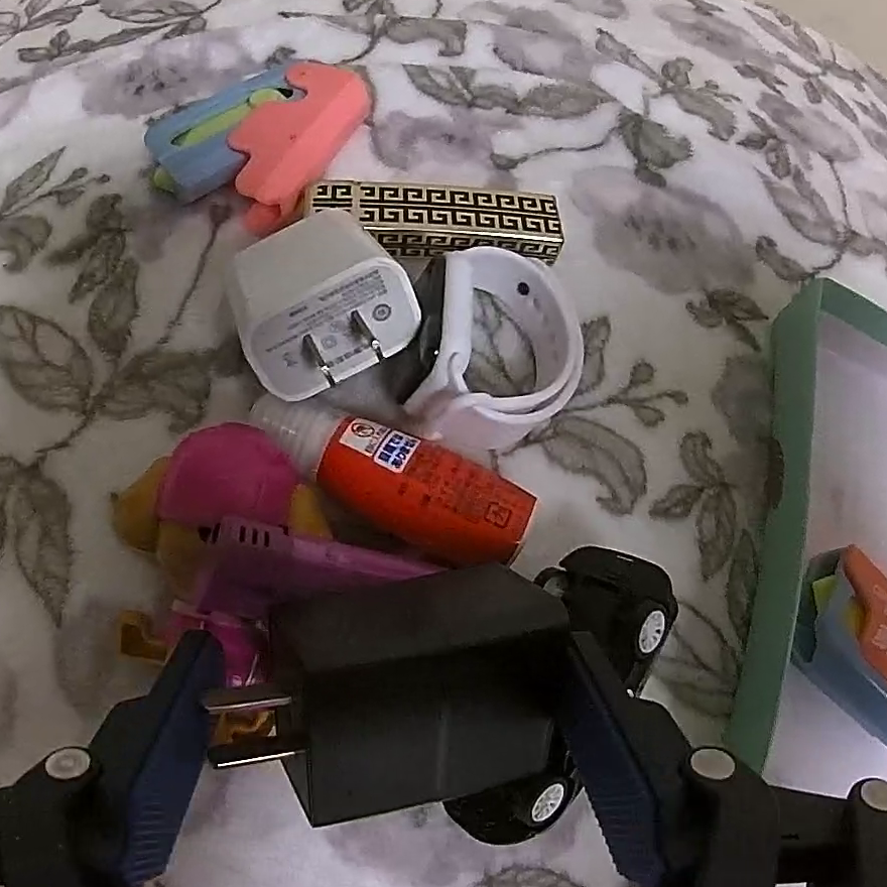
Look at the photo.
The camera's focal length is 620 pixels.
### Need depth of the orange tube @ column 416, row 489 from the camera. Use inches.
The orange tube @ column 416, row 489 sits about 5.7 inches away.

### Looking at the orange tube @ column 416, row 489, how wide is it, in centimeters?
It measures about 2.3 centimeters.

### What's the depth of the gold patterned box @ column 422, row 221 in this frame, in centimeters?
I'd say 17.3 centimeters.

